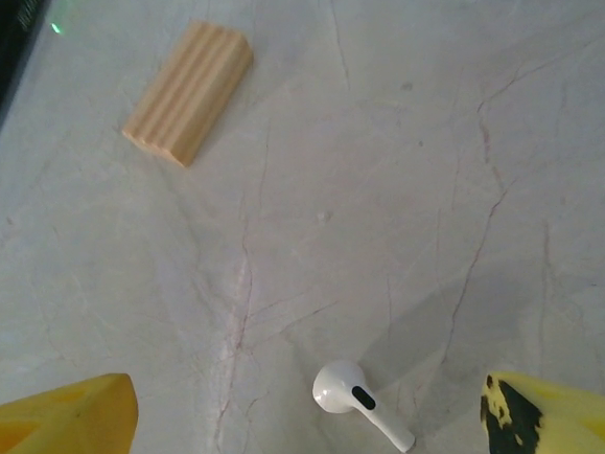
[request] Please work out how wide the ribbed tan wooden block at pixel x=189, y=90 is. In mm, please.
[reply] ~32 mm
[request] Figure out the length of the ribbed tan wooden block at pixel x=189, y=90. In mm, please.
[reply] ~62 mm
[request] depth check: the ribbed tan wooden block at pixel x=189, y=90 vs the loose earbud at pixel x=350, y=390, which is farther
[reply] the ribbed tan wooden block
